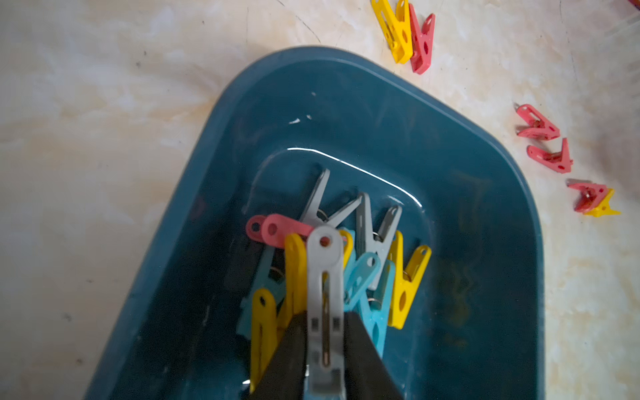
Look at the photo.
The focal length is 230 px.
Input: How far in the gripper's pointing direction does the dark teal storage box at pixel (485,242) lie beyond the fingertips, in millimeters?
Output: 48 millimeters.
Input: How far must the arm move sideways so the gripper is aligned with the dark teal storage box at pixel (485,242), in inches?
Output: Right: 4 inches.
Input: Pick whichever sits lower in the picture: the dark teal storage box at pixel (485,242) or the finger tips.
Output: The finger tips.
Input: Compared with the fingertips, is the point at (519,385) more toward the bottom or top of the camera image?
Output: Bottom.
